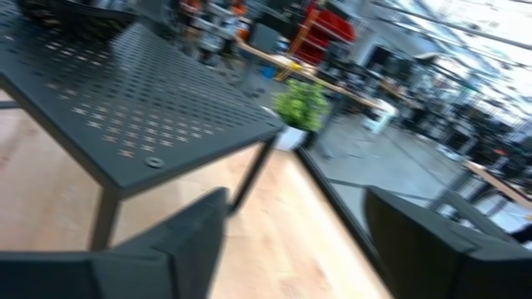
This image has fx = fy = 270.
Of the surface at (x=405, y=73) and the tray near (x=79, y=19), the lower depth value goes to the tray near (x=79, y=19).
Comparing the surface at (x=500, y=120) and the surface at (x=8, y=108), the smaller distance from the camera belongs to the surface at (x=8, y=108).
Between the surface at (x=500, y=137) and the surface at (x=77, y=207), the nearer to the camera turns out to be the surface at (x=77, y=207).
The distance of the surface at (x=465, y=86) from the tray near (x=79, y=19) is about 17.4 feet.
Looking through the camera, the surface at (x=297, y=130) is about 2.0 feet away.
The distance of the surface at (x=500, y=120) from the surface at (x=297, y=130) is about 16.5 feet.
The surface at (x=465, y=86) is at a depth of 14.0 feet.
